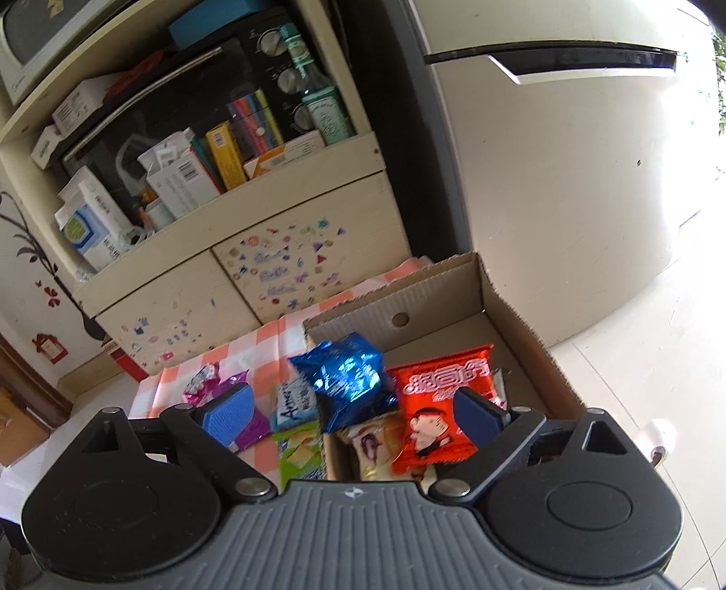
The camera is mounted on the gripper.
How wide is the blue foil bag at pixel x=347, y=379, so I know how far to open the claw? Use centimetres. 6.4 cm
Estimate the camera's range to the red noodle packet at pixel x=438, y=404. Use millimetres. 237 mm
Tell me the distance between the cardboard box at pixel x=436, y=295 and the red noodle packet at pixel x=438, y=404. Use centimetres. 13.2 cm
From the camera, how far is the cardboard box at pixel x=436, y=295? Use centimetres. 33.6 cm
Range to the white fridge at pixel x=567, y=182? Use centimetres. 36.6 cm
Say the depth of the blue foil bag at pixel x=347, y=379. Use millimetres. 262 mm
